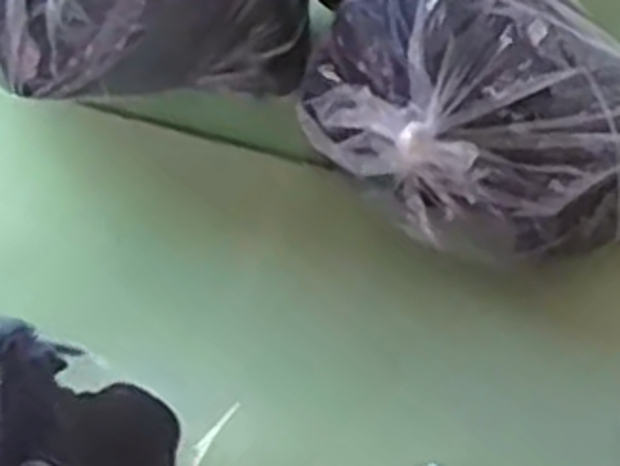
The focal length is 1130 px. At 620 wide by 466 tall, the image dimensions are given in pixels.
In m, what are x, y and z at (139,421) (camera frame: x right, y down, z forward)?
(-0.116, 0.129, 0.768)

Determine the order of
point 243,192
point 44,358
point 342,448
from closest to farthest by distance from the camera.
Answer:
point 44,358 → point 342,448 → point 243,192

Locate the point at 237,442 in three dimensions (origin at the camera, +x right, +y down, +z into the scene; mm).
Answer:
(-54, 158, 848)

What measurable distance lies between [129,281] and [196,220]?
0.081 metres

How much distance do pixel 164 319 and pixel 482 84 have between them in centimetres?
31.4

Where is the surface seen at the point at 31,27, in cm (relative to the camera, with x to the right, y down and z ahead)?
(-20.4, -15.0, 83.0)

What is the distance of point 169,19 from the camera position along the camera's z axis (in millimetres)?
816

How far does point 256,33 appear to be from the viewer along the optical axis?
0.905m

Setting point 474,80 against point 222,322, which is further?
point 222,322

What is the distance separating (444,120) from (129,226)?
28.8 cm

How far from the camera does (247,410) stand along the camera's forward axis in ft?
2.860

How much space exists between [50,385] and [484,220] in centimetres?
35.4

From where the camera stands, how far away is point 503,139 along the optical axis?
83.1cm

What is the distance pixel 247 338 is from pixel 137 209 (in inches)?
5.78

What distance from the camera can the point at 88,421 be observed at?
75.1 centimetres

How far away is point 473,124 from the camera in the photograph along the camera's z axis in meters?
0.821

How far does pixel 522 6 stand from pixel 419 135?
4.51 inches

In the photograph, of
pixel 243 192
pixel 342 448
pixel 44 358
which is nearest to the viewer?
pixel 44 358

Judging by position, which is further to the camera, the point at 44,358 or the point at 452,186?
the point at 452,186

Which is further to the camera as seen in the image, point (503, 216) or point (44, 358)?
point (503, 216)

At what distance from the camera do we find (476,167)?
84.4 cm

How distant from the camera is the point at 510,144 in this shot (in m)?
0.832

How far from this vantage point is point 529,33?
799mm
